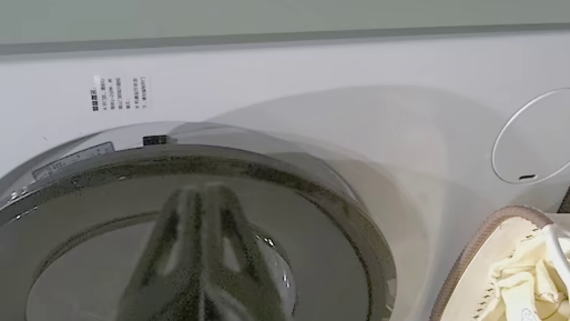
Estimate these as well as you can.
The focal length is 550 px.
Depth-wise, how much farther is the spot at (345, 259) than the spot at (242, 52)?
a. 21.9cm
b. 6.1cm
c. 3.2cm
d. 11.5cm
d
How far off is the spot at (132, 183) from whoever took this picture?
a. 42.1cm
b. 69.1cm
a
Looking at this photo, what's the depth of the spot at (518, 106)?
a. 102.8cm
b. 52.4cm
b
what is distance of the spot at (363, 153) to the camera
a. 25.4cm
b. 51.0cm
b
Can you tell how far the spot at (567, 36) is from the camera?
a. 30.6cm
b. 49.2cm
b
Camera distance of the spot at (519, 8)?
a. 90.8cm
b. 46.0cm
b
